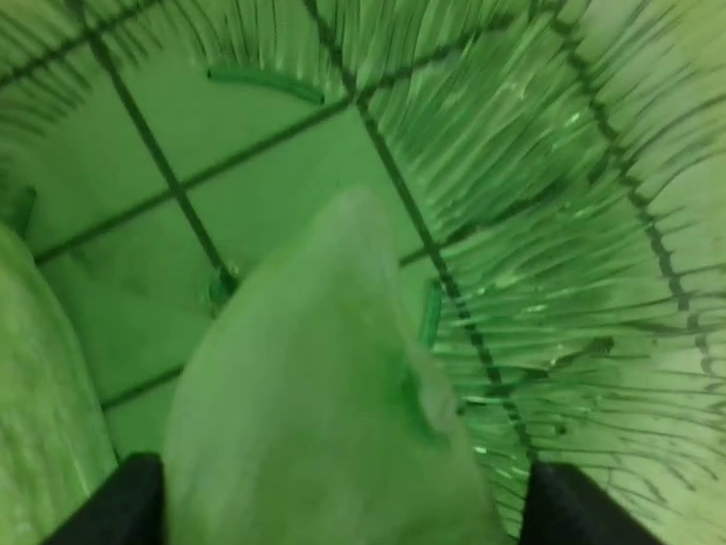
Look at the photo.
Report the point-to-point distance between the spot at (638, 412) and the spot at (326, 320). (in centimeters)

distance from the spot at (638, 412) to the spot at (326, 320) is roughly 13.4 centimetres

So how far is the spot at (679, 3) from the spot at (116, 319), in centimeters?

The vector from the spot at (679, 3) to the spot at (116, 319) has a length of 14.4 centimetres.

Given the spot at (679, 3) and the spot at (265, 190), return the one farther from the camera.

As for the spot at (679, 3) and the spot at (265, 190), the farther away is the spot at (265, 190).

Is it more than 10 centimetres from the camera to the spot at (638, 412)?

Yes

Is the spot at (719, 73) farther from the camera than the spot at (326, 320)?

Yes

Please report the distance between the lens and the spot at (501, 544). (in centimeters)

Seen from the camera, the spot at (501, 544) lies at a depth of 9.9 centimetres.

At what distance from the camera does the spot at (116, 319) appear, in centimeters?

The camera depth at the spot at (116, 319) is 22.0 centimetres.

